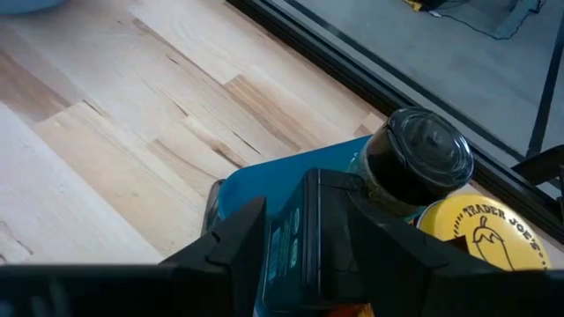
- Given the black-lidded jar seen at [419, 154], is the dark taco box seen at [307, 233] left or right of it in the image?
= left
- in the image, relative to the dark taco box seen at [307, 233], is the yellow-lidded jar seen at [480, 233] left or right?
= right
